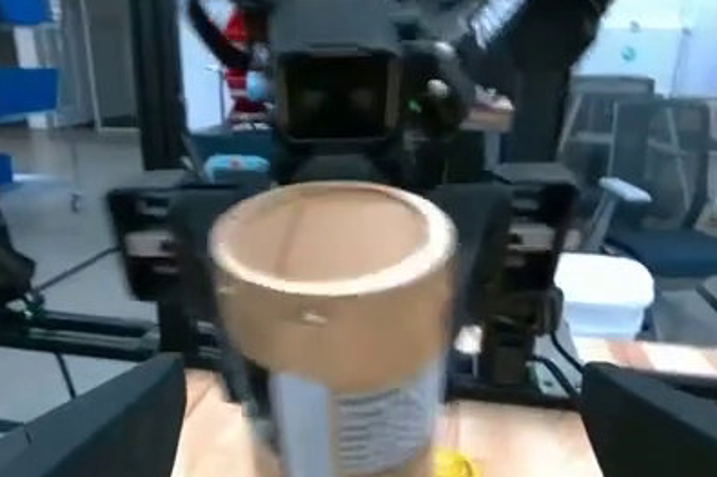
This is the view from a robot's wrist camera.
Would a student be correct in claiming the camera is closer to the lid at <456, 470> than to the tan-lidded jar at <331, 249>?
A. yes B. no
B.
If the lid at <456, 470> tows the tan-lidded jar at <331, 249> behind it, which way is the pair heading in the image, right or left?
A. left B. right
B.
Would pushing the lid at <456, 470> to the left, as seen from the camera, move it toward the tan-lidded jar at <331, 249>?
A. yes B. no
A.
